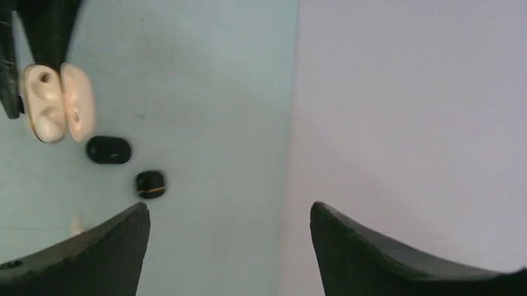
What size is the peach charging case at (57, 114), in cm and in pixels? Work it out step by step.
Real size ≈ 4.7 cm
Edges: (56, 71), (59, 141)
Apparent size = √((59 − 56)² + (141 − 71)²) = 70 px
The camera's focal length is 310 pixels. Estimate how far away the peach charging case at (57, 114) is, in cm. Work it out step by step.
Distance = focal length × real size / apparent size = 310 × 4.7 / 70 = 20.8 cm
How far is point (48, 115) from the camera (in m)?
0.208
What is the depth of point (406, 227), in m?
0.607
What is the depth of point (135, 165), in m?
0.480
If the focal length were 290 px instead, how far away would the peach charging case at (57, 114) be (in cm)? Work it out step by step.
Distance = focal length × real size / apparent size = 290 × 4.7 / 70 = 19.5 cm
